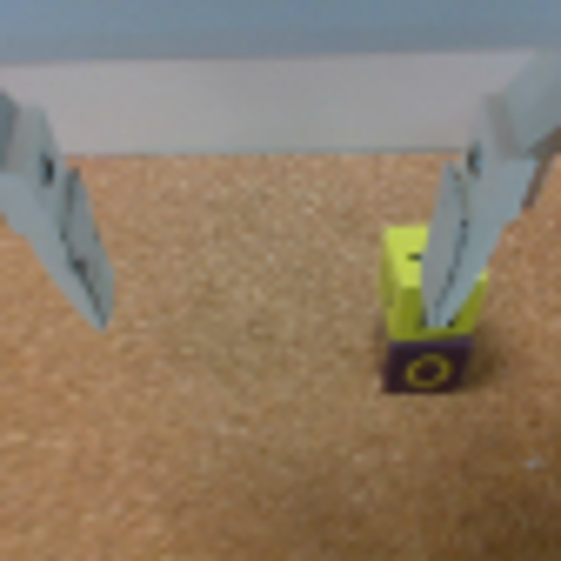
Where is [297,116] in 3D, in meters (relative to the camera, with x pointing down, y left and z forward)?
(-0.099, -0.006, 0.421)

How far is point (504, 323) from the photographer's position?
1.149 ft

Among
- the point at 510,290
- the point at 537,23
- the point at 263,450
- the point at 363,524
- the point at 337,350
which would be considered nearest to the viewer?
the point at 363,524

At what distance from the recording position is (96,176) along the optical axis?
1.379ft

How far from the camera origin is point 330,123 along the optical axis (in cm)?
42.4

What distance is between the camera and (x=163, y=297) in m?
0.361

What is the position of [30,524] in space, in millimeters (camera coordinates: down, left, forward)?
(97, 103, 284)

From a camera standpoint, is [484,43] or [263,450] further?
[484,43]

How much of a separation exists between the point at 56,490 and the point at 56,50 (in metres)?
0.236

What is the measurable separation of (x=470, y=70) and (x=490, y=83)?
0.016 meters

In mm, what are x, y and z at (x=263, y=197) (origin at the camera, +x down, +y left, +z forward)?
(-50, 14, 411)

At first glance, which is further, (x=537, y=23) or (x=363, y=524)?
(x=537, y=23)

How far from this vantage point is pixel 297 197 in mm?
411

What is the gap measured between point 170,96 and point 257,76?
5.2 centimetres

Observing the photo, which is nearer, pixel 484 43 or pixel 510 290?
pixel 510 290

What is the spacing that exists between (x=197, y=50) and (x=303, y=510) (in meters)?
0.255

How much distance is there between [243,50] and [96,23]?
0.080 metres

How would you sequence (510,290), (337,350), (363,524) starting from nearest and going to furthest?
(363,524)
(337,350)
(510,290)

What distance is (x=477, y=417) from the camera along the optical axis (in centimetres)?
31.6

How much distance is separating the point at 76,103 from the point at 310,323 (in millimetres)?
192

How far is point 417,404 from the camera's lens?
320 millimetres

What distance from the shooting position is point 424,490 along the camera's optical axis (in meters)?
0.293

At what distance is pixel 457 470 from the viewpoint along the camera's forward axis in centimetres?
29.9
